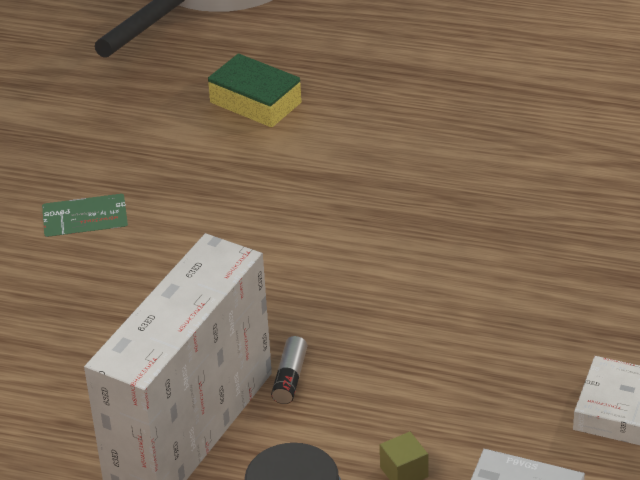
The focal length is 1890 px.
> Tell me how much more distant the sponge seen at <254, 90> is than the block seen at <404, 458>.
0.41 m.
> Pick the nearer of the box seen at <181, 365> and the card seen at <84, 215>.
The box.
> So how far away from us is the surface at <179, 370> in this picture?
1.60 m.
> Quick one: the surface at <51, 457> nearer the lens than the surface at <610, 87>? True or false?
True.
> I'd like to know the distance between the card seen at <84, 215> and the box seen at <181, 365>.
0.41 m.
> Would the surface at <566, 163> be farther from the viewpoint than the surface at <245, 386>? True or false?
True.
